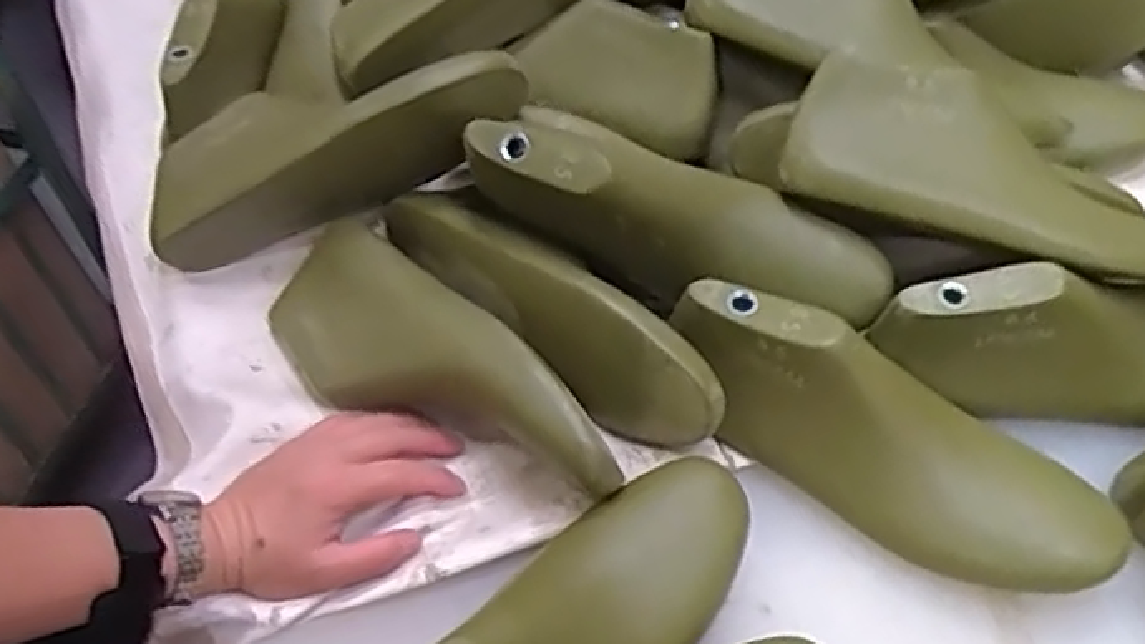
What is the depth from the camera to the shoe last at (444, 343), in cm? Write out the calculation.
Edge pixels: (305, 259), (618, 489)
True size across the view ≈ 21.7 cm
Size in the image = √((618 - 305)² + (489 - 259)²) = 388 px
Focal length ≈ 1020 px
Depth = focal length × true size / size in the image = 1020 × 21.7 / 388 = 57.0 cm
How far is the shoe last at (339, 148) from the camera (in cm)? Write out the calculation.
Edge pixels: (152, 219), (521, 70)
True size across the view ≈ 25.0 cm
Size in the image = √((521 - 152)² + (219 - 70)²) = 398 px
Depth = focal length × true size / size in the image = 1020 × 25.0 / 398 = 64.1 cm
